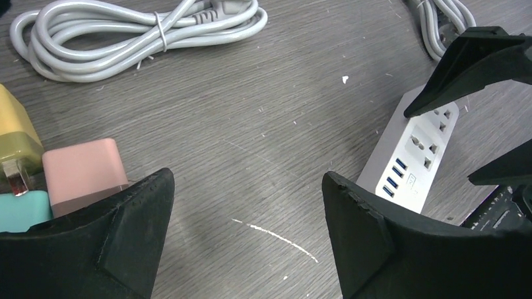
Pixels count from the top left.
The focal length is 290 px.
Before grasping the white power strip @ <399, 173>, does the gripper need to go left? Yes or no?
No.

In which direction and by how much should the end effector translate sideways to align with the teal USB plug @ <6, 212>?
4.9 inches left.

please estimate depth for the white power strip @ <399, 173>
9.6 inches.

